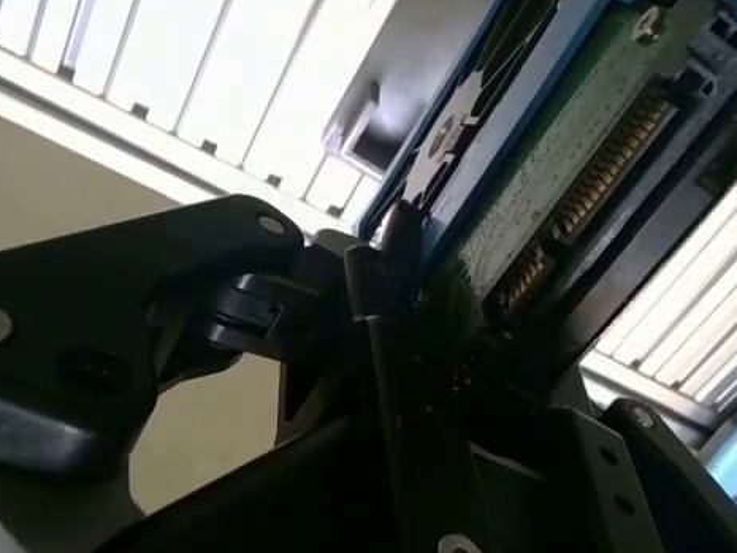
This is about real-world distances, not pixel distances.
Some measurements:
Input: Measure the straight-line distance from the point at 531,43 to the point at 463,522.
Output: Approx. 11.1 cm
Input: From the viewpoint of this shot, is the point at 522,365 under 5 cm away? Return a boolean.
Output: False
Input: Tell me the distance from the camera to the point at 704,135.
Output: Approx. 8.9 cm
Input: Between the point at 463,522 and the point at 339,140, which is nearer the lens?
Output: The point at 463,522
Input: What is the distance between the camera and the point at 680,347?
Output: Approx. 42.1 cm
Input: Of the point at 531,43 and the point at 205,29, which sits deeper in the scene?
Output: The point at 205,29
